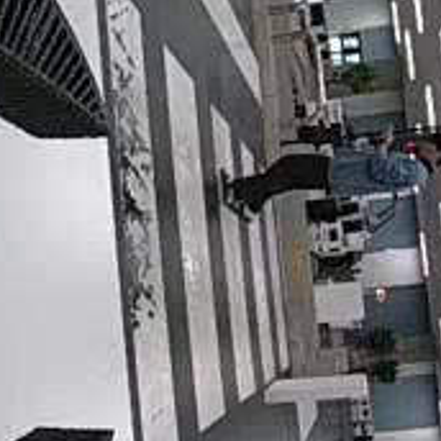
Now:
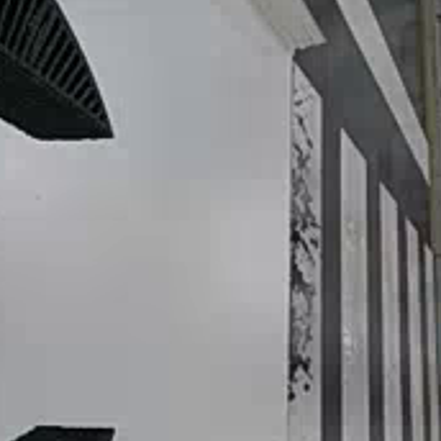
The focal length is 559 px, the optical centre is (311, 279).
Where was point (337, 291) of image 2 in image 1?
[174, 216]
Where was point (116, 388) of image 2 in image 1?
out of view
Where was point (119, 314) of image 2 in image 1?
out of view
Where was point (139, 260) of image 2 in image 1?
out of view
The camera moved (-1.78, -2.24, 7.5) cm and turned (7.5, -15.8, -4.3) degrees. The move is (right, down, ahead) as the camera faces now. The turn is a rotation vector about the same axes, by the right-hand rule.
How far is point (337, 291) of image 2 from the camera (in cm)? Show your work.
Same point in image 1: (174, 216)
Lens distortion: small
Without the rotation = (174, 216) rotated by (-7.5, 15.8, 4.3) degrees = (333, 287)
Shift in x = 333 - 337 = -4 px, too small to triangulate
Depth by eye ≈ 313.3 cm
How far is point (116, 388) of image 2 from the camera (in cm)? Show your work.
Same point in image 1: out of view, so can't triangulate
Depth by eye ≈ 35.3 cm
